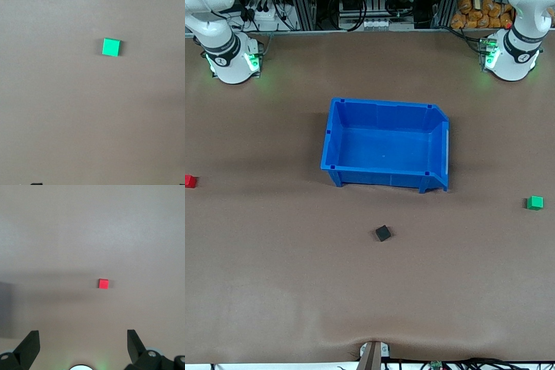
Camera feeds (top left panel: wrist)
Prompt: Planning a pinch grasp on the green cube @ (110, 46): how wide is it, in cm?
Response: 3.7 centimeters

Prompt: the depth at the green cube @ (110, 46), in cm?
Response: 50.7 centimeters

